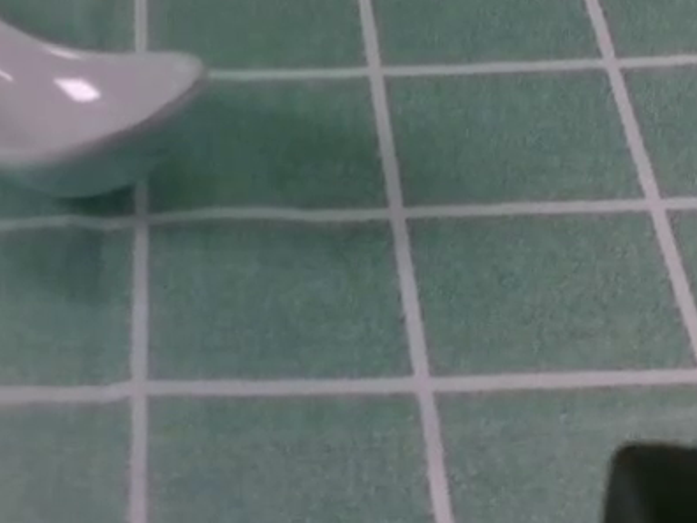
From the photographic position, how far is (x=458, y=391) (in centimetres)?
27.6

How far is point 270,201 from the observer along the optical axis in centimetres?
30.4

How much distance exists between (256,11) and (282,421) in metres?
0.11

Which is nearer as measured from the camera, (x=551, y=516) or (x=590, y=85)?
(x=551, y=516)

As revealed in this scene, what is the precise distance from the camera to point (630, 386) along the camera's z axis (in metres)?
0.28

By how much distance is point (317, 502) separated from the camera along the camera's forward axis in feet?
0.85

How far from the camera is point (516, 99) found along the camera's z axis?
325mm

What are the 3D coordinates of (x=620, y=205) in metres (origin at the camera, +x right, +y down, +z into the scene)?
(0.052, -0.011, 0.307)

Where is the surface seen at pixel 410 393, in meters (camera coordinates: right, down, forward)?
(0.011, 0.022, 0.276)

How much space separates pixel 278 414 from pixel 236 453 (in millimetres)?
11

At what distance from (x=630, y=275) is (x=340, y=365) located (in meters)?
0.06

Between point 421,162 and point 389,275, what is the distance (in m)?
0.03

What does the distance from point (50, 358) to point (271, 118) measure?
0.07 metres

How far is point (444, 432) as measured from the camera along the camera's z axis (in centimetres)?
27.1

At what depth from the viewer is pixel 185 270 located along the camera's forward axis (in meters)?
0.29

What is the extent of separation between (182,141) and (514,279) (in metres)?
0.07

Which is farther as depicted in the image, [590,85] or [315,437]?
[590,85]

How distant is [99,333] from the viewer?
0.28m

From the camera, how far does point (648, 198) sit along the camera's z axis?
1.011ft

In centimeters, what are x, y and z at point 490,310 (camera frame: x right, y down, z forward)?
(2.5, 0.9, 28.9)
